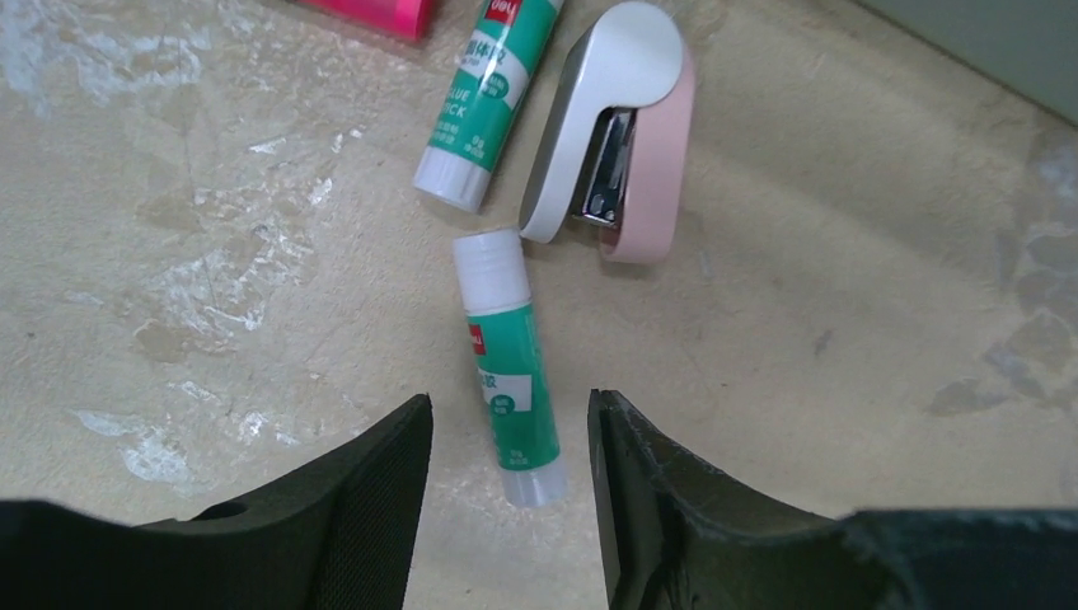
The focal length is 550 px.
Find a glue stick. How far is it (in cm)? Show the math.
Pixel: (488, 254)
Opposite edges: (484, 234), (538, 506)
Apparent size = √((538 - 484)² + (506 - 234)²) = 277 px
True size ≈ 8.1 cm
Distance = focal length × true size / apparent size = 550 × 8.1 / 277 = 16.1 cm
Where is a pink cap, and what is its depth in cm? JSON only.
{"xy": [402, 24], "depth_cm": 14.6}
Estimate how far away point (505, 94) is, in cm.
14.6
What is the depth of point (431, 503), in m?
0.178
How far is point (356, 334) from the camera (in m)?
0.166
